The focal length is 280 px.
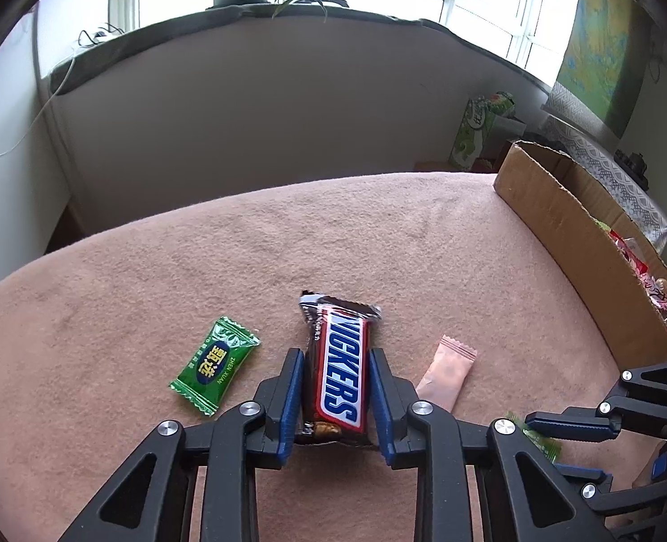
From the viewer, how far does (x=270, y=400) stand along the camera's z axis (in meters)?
0.08

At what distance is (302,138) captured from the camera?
0.61 m

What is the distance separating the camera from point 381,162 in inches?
29.74

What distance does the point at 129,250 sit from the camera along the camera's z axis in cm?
15.7

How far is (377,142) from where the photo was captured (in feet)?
2.28

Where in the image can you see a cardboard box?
(578, 238)

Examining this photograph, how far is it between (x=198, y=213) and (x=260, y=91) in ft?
1.48

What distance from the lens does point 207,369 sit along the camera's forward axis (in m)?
0.11

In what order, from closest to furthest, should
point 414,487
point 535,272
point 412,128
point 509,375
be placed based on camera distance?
point 414,487 → point 509,375 → point 535,272 → point 412,128

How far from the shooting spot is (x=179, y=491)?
0.152 feet

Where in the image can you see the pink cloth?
(296, 238)

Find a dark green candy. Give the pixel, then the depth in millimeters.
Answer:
(215, 366), 113 millimeters

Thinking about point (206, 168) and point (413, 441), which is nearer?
point (413, 441)

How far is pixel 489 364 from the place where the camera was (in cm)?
13.1

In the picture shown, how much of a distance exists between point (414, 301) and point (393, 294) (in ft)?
0.04

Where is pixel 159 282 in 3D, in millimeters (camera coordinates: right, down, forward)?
(-106, 6, 144)

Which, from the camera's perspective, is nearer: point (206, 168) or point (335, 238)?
point (335, 238)

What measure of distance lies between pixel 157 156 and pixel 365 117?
505 millimetres

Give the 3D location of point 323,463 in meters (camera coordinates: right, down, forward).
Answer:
(-0.004, 0.081, 0.096)

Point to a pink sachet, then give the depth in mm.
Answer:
[446, 372], 122 mm

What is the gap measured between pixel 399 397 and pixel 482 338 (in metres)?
0.09
